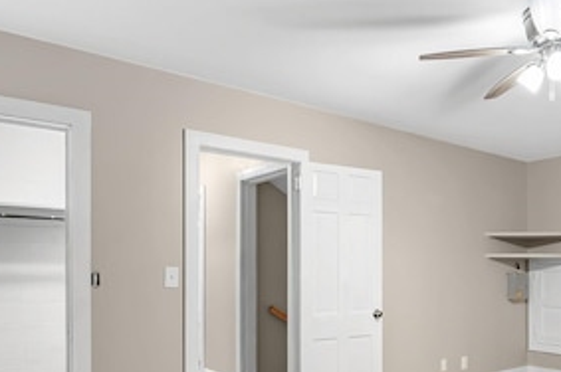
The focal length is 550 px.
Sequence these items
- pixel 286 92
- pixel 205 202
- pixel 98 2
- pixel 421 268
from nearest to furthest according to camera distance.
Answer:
pixel 98 2 → pixel 286 92 → pixel 421 268 → pixel 205 202

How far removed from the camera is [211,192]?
606cm

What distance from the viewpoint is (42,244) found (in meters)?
4.20

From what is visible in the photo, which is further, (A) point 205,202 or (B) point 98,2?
(A) point 205,202

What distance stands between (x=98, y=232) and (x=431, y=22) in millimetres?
2333

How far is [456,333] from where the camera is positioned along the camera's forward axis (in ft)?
17.4

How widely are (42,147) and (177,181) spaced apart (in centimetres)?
106

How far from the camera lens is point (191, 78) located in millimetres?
4042

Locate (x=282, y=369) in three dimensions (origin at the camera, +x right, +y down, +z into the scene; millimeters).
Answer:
(41, 1837, 5341)

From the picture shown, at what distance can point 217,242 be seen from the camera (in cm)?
593

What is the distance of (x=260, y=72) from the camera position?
3830mm

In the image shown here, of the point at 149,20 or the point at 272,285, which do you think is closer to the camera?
the point at 149,20

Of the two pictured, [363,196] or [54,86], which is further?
[363,196]

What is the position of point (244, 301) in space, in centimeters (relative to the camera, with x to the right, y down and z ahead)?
(-32, 114, 533)

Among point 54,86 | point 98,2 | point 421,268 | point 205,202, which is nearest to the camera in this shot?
point 98,2

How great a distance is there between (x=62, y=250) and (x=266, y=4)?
248 centimetres

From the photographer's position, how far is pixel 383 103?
172 inches

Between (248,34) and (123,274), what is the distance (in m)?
1.68

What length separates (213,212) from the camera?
602 cm

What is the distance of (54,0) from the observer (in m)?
3.01

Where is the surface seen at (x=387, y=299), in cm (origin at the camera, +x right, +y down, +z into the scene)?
(100, 106, 487)

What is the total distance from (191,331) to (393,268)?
2.04 m

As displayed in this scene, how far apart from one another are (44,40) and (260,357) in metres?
3.34
